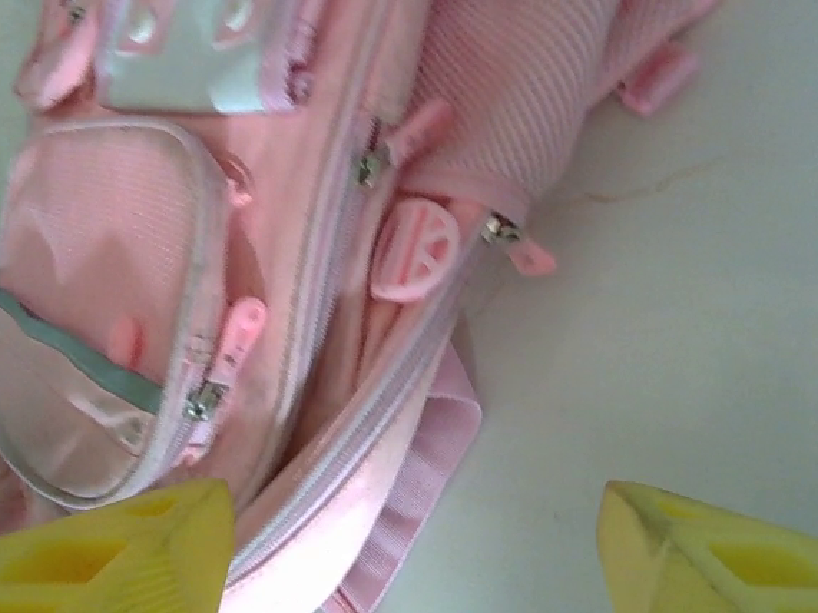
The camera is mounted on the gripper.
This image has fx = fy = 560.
the metal zipper slider at (247, 317) horizontal side vs hand: left
lateral move to align with the backpack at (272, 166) (inches; positive means right): -2
the backpack ahead of fingertips along the gripper's axis (inches): 5
